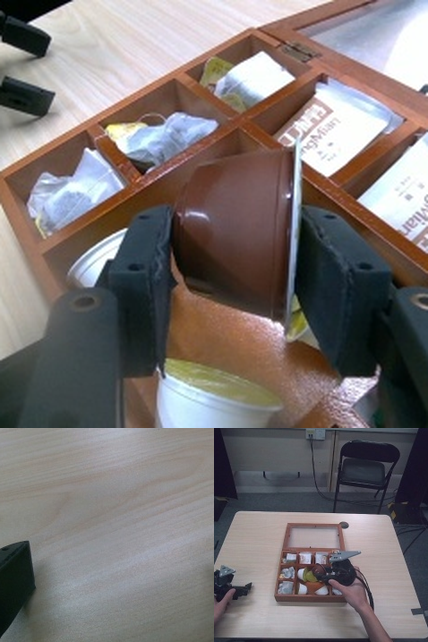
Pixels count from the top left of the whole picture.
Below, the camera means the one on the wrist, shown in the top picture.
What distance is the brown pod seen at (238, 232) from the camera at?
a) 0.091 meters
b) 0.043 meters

a)

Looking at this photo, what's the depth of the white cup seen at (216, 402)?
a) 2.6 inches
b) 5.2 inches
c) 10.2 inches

b)

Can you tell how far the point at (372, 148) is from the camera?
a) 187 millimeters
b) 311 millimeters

a)

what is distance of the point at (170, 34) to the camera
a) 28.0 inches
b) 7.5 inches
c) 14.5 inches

c)

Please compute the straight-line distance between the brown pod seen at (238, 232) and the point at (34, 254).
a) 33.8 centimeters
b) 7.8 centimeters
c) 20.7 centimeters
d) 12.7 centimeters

d)

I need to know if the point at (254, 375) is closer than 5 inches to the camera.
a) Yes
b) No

b)

